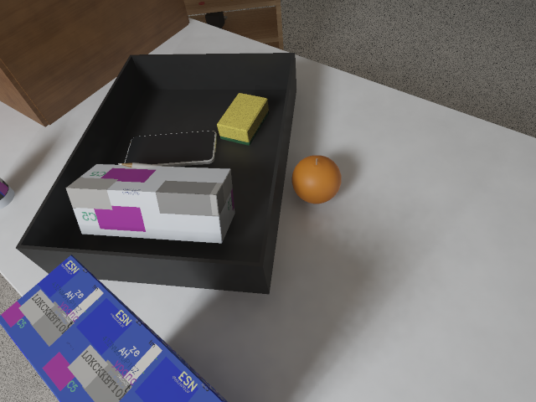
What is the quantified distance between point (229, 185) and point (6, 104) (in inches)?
22.27

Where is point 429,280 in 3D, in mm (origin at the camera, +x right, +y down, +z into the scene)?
(195, 97, 452)

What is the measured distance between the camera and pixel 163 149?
0.616m

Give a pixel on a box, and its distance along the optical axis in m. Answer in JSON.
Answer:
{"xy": [154, 203], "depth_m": 0.460}

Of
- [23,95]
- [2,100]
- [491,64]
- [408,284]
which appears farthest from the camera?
[491,64]

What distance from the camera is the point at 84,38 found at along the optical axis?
68.5 cm

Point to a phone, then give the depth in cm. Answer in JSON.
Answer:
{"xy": [173, 149], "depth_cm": 61.4}

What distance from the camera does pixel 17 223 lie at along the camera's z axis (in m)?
0.567

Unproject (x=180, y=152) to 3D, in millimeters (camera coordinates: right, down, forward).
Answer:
(-142, -78, 608)

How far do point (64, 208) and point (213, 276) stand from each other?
24.6 cm

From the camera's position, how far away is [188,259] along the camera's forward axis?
0.416 m

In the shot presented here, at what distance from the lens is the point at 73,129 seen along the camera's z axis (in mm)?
687

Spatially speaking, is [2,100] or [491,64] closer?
[2,100]

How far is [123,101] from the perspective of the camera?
2.156 feet

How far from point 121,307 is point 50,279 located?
0.059 metres

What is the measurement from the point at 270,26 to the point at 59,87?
1050 millimetres

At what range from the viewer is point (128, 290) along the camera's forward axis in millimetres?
483

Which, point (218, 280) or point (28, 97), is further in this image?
point (28, 97)

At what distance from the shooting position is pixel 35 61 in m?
0.633
